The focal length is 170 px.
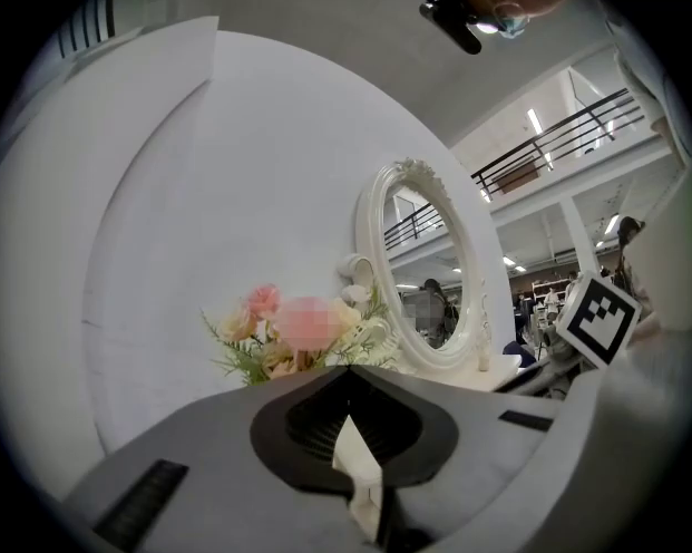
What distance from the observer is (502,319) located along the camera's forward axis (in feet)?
2.38

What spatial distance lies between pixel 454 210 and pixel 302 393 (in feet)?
2.57

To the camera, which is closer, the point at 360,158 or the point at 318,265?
the point at 318,265

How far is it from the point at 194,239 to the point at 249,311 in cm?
22.1

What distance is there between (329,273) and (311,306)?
0.21 meters

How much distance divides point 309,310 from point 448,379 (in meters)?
0.49

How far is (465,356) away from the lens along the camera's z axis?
0.43 meters

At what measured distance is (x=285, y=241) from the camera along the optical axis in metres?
0.32

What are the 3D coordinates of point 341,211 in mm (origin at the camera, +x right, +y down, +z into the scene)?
(-11, -158, 391)

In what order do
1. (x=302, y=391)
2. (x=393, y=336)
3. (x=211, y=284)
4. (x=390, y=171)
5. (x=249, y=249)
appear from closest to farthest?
(x=302, y=391) < (x=211, y=284) < (x=249, y=249) < (x=393, y=336) < (x=390, y=171)

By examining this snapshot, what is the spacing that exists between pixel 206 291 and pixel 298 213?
23.1 cm

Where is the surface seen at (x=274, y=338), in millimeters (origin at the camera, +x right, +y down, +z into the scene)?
(-71, 62, 154)

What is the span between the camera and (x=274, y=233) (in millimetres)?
308

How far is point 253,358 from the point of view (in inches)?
5.69

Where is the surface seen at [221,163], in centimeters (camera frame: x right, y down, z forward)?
(-27.6, -25.1, 28.0)

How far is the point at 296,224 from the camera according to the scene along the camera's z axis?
0.33 metres

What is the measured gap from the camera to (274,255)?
11.77 inches

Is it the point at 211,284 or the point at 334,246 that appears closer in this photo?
the point at 211,284

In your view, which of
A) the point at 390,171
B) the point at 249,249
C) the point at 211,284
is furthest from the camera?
the point at 390,171

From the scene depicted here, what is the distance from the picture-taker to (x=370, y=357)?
0.990ft

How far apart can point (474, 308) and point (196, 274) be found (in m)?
0.82

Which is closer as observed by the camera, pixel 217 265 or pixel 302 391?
pixel 302 391

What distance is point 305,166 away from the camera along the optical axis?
0.38 m
